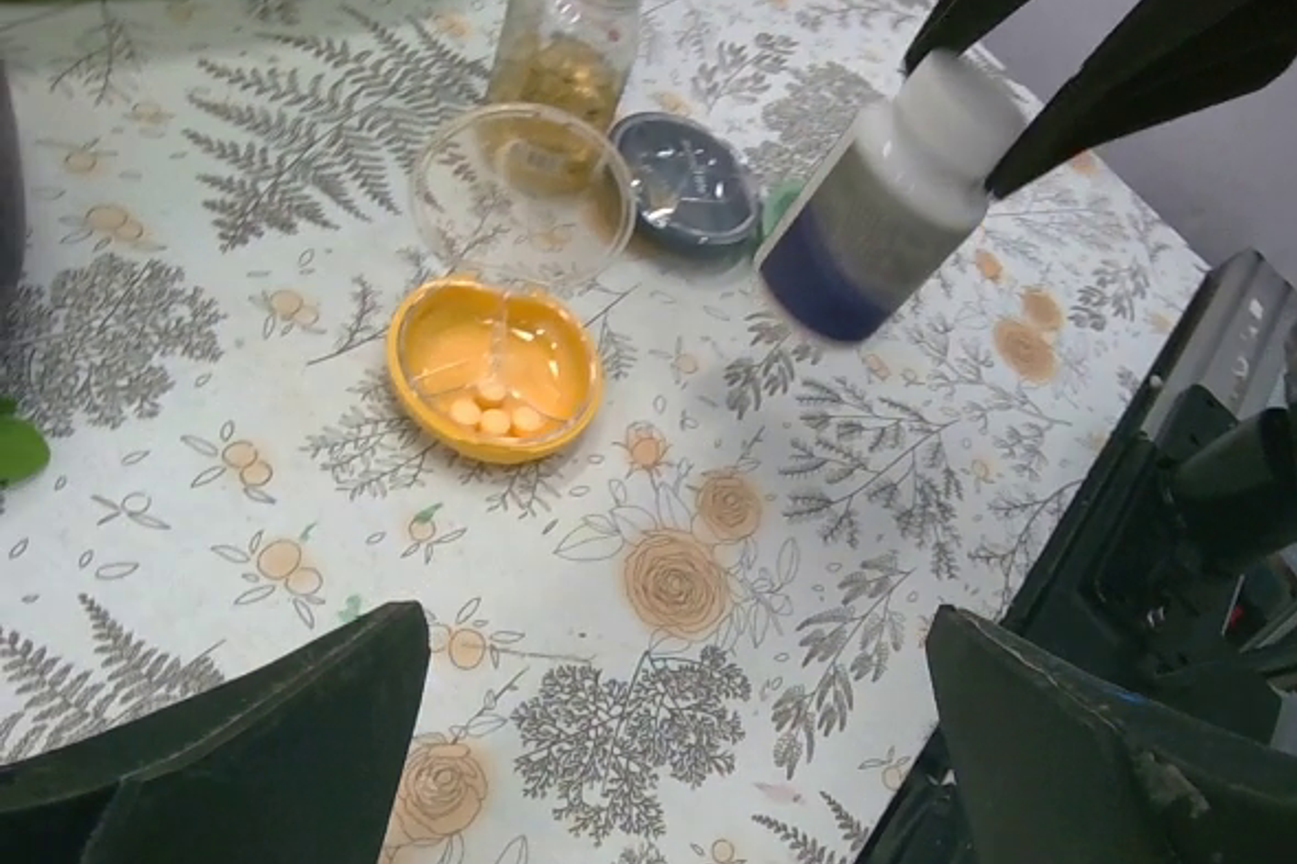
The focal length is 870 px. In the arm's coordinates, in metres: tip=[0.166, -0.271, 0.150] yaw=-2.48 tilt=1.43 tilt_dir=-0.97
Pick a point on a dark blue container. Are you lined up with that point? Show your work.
Dark blue container: pixel (682, 183)
Where the gripper would land if it went straight down: (495, 791)
Offset right in the image ~ 0.043 m
Offset up in the image ~ 0.257 m
Image right, in the arm's axes = (cos(yaw), sin(yaw)) = (cos(-2.48), sin(-2.48)) = (-0.789, -0.614)
Image up, in the arm's axes = (-sin(yaw), cos(yaw)) = (0.614, -0.789)
Move = offset right * image right + offset up * image up = 0.043 * (-0.789, -0.614) + 0.257 * (0.614, -0.789) = (0.124, -0.229) m
New position = tip + move = (0.166, -0.271) + (0.124, -0.229) = (0.290, -0.500) m
Distance to move = sqrt(0.124**2 + (-0.229)**2) = 0.260 m
Lined up (within 0.02 m)? 0.260 >= 0.02, so no
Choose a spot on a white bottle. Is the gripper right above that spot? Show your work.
White bottle: pixel (880, 209)
Where the gripper would land if it went straight down: (495, 791)
Offset right in the image ~ 0.066 m
Offset up in the image ~ 0.150 m
Image right, in the arm's axes = (cos(yaw), sin(yaw)) = (cos(-2.48), sin(-2.48)) = (-0.789, -0.614)
Image up, in the arm's axes = (-sin(yaw), cos(yaw)) = (0.614, -0.789)
Move = offset right * image right + offset up * image up = 0.066 * (-0.789, -0.614) + 0.150 * (0.614, -0.789) = (0.040, -0.159) m
New position = tip + move = (0.166, -0.271) + (0.040, -0.159) = (0.206, -0.430) m
Distance to move = sqrt(0.040**2 + (-0.159)**2) = 0.164 m
Lined up (within 0.02 m)? 0.164 >= 0.02, so no
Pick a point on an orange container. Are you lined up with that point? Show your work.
Orange container: pixel (493, 368)
Where the gripper would land if it went straight down: (495, 791)
Offset right in the image ~ -0.021 m
Offset up in the image ~ 0.142 m
Image right, in the arm's axes = (cos(yaw), sin(yaw)) = (cos(-2.48), sin(-2.48)) = (-0.789, -0.614)
Image up, in the arm's axes = (-sin(yaw), cos(yaw)) = (0.614, -0.789)
Move = offset right * image right + offset up * image up = -0.021 * (-0.789, -0.614) + 0.142 * (0.614, -0.789) = (0.104, -0.099) m
New position = tip + move = (0.166, -0.271) + (0.104, -0.099) = (0.270, -0.370) m
Distance to move = sqrt(0.104**2 + (-0.099)**2) = 0.144 m
Lined up (within 0.02 m)? 0.144 >= 0.02, so no
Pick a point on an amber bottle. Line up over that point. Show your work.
Amber bottle: pixel (561, 56)
Where the gripper would land if it went straight down: (495, 791)
Offset right in the image ~ -0.024 m (measured in the arm's xy plane; from this camera angle, the point appears right of the landing spot)
Offset up in the image ~ 0.243 m
Image right, in the arm's axes = (cos(yaw), sin(yaw)) = (cos(-2.48), sin(-2.48)) = (-0.789, -0.614)
Image up, in the arm's axes = (-sin(yaw), cos(yaw)) = (0.614, -0.789)
Move = offset right * image right + offset up * image up = -0.024 * (-0.789, -0.614) + 0.243 * (0.614, -0.789) = (0.168, -0.177) m
New position = tip + move = (0.166, -0.271) + (0.168, -0.177) = (0.334, -0.448) m
Distance to move = sqrt(0.168**2 + (-0.177)**2) = 0.244 m
Lined up before the move (within 0.02 m)? 0.244 >= 0.02, so no
